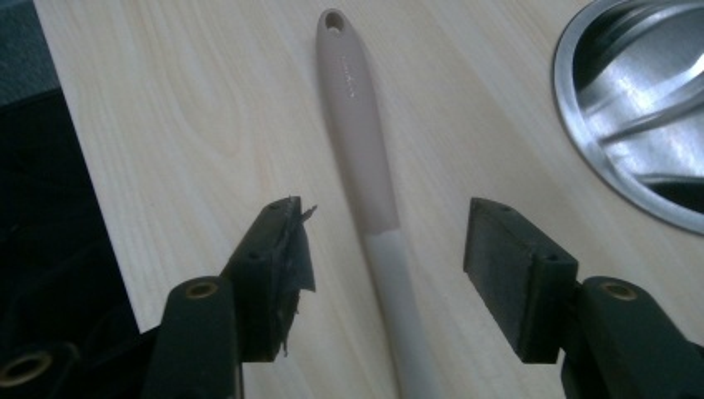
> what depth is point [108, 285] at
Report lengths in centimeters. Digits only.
20.9
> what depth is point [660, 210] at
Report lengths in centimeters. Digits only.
15.9
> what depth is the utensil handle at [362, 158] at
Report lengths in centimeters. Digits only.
16.7
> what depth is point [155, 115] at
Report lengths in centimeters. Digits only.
17.6
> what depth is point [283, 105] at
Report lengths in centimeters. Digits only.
17.7
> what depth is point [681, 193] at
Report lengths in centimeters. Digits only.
16.0
